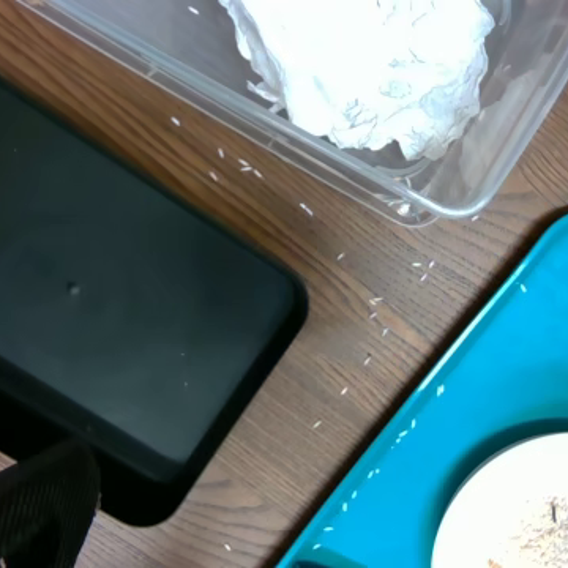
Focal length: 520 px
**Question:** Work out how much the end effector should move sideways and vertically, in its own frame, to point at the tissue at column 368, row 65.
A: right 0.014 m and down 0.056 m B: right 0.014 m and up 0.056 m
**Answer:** B

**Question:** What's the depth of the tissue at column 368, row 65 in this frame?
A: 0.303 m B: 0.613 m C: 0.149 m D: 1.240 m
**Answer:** A

